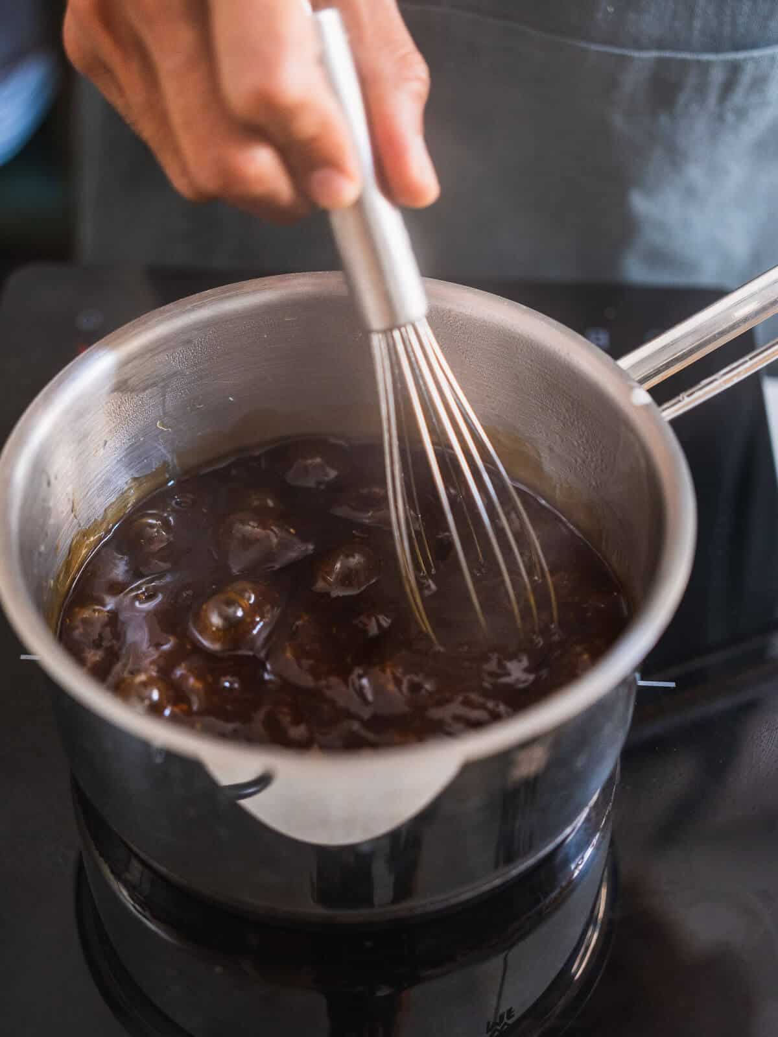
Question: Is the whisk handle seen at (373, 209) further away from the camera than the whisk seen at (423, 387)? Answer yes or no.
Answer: no

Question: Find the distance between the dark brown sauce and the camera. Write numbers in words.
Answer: eighteen inches

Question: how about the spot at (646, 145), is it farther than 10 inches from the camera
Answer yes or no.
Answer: yes

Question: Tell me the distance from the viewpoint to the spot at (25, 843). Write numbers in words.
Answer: eighteen inches

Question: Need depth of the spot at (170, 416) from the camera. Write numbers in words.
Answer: twenty inches

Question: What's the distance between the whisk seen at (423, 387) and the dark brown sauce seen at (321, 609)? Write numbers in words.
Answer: three inches

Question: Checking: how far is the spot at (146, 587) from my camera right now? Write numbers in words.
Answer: nineteen inches

